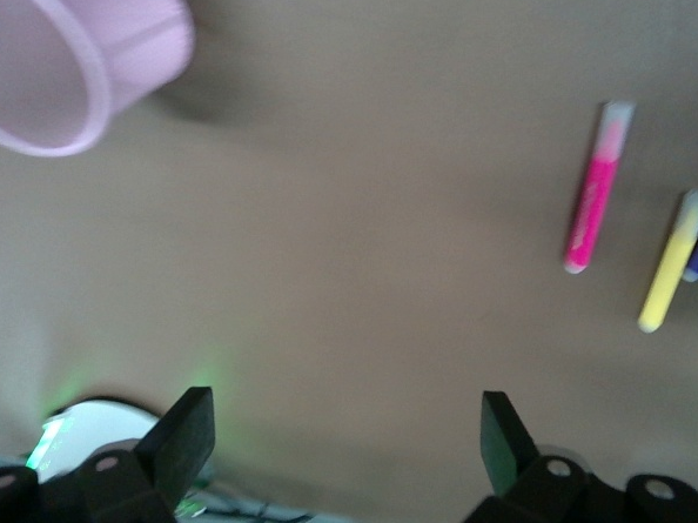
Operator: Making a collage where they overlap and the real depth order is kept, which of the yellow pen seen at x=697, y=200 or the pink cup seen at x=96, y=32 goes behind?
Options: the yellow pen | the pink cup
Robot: the yellow pen
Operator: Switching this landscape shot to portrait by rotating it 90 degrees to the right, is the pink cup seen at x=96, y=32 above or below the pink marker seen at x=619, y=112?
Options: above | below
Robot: above
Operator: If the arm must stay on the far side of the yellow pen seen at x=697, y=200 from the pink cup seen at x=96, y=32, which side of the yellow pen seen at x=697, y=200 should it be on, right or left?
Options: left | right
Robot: right
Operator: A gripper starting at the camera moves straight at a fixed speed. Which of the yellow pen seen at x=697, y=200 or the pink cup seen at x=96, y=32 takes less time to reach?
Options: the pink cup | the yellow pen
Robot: the pink cup
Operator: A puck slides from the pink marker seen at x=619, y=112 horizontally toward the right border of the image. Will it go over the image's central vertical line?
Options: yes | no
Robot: no
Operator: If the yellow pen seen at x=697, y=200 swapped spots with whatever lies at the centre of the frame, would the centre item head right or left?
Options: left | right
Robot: right
